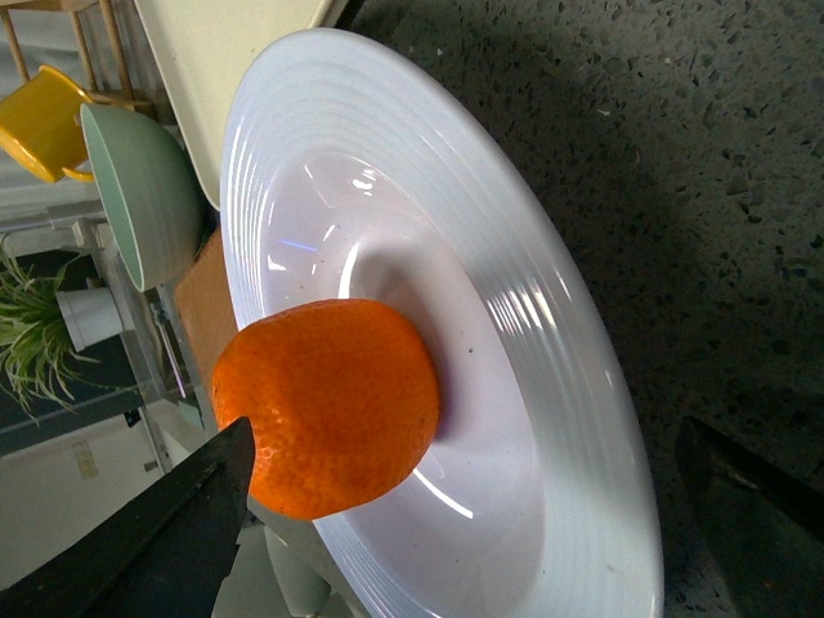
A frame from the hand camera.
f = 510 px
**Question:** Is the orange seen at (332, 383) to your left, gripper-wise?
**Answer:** Yes.

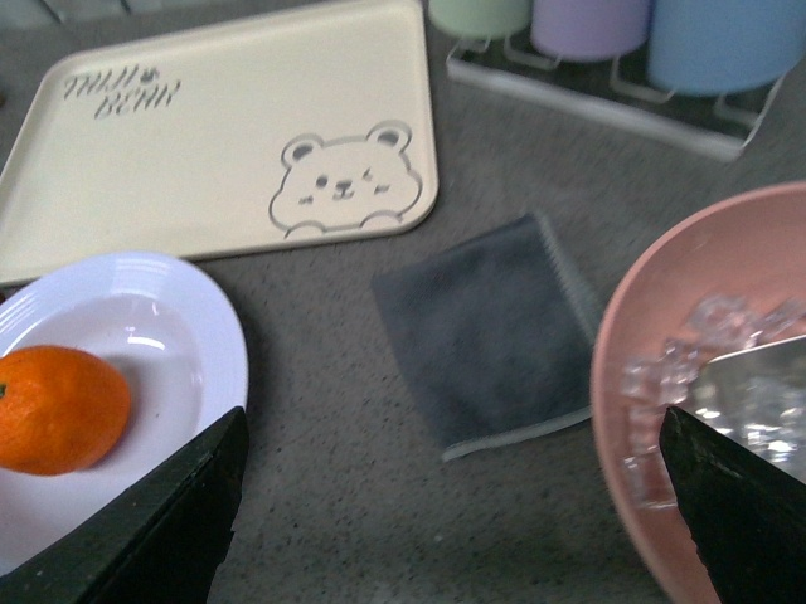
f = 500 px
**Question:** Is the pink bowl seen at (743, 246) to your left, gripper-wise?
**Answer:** No.

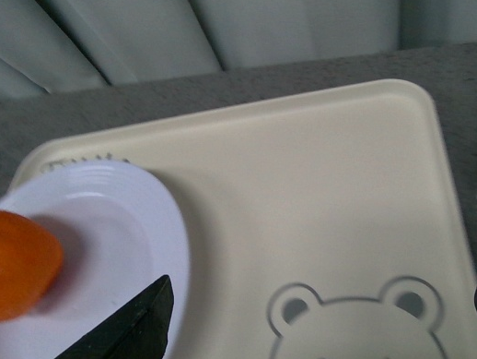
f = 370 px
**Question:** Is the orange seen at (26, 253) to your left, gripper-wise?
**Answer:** Yes.

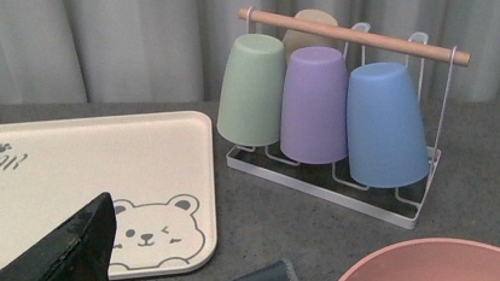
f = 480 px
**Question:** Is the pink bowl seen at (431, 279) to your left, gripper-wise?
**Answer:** No.

